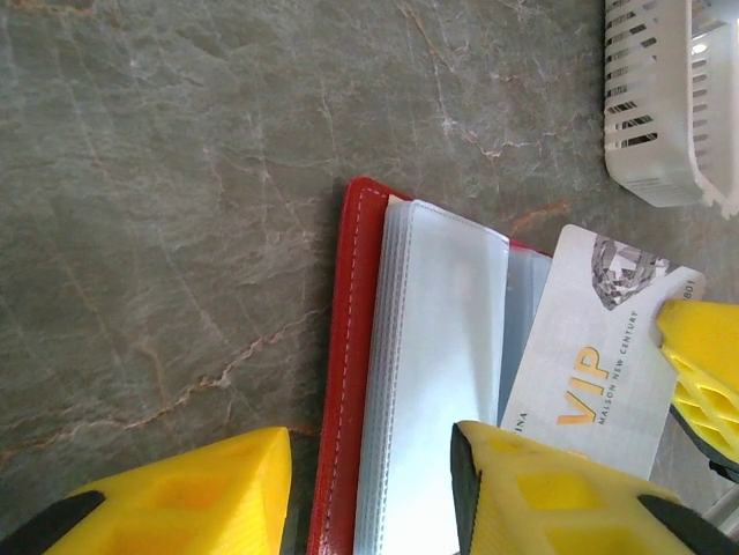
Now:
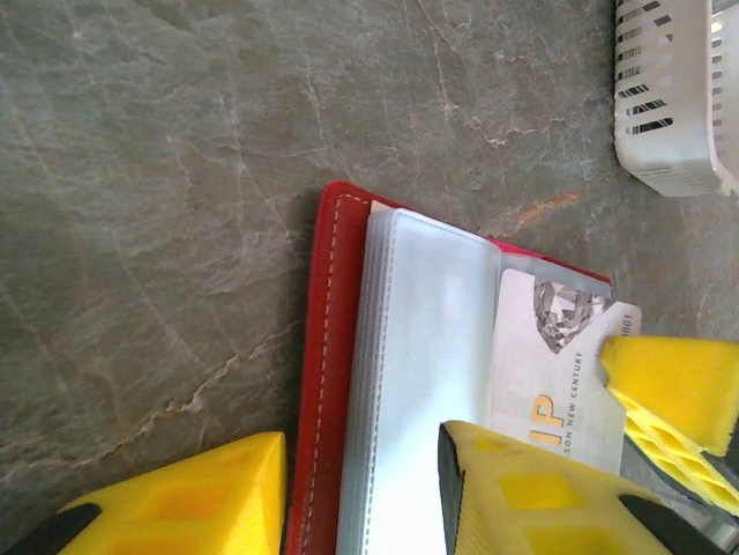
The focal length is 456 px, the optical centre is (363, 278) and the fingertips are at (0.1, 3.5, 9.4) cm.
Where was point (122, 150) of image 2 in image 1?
[167, 160]
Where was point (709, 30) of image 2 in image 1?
[689, 52]
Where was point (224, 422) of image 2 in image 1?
[248, 398]
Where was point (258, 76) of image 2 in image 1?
[280, 96]
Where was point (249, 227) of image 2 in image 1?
[272, 227]
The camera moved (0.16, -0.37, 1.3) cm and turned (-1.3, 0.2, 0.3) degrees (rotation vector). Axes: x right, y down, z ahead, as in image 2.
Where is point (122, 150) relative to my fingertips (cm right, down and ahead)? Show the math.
Match in image 1: (167, 160)
Lens distortion: small
Corrected for the turn = (167, 160) rotated by (1.3, -0.2, -0.3) degrees = (163, 150)
Parallax in x = 163 - 122 = 41 px
Pixels from centre = 163 - 363 = -200 px
Depth = (focal length · move right - pixels from centre · move ahead) / parallax = (456 · 0.16 - (-200) · 1.3) / 41 = (72.96 - (-260)) / 41 = 332.96 / 41 = 8.1 cm
Right of the camera = (x - centre x) · depth / focal length = (122 - 363) · 8.1 / 456 = -4.3 cm
Down from the camera = (y - centre y) · depth / focal length = (150 - 278) · 8.1 / 456 = -2.3 cm
Offset = (right, down, depth) - fingertips = (-4.3, -2.3, 8.1) - (0.1, 3.5, 9.4) = (-4.4, -5.8, -1.3) cm
Between the fingers? no
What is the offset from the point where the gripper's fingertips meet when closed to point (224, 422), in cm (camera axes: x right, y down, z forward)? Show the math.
Match in image 1: (248, 398)
Lens distortion: small
Corrected for the turn = (248, 398) rotated by (1.3, -0.2, -0.3) degrees = (248, 388)
Parallax in y = 388 - 422 = -34 px
Pixels from centre = 388 - 278 = 110 px
Depth = (focal length · move down - pixels from centre · move ahead) / parallax = (456 · (-0.37) - 110 · 1.3) / (-34) = (-168.72 - 143) / (-34) = -311.72 / (-34) = 9.2 cm
Right of the camera = (x - centre x) · depth / focal length = (224 - 363) · 9.2 / 456 = -2.8 cm
Down from the camera = (y - centre y) · depth / focal length = (422 - 278) · 9.2 / 456 = 2.9 cm
Offset = (right, down, depth) - fingertips = (-2.8, 2.9, 9.2) - (0.1, 3.5, 9.4) = (-2.9, -0.6, -0.2) cm
Between the fingers? maybe
